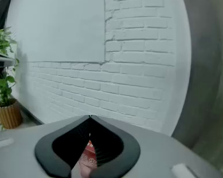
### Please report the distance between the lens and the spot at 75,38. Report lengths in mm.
465mm

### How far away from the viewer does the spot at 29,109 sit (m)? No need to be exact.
1.04m

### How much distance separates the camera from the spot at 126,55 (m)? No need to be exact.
0.43m

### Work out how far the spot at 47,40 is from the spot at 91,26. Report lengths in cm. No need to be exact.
45cm

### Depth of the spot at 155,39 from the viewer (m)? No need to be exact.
0.37m

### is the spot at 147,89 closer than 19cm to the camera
nope

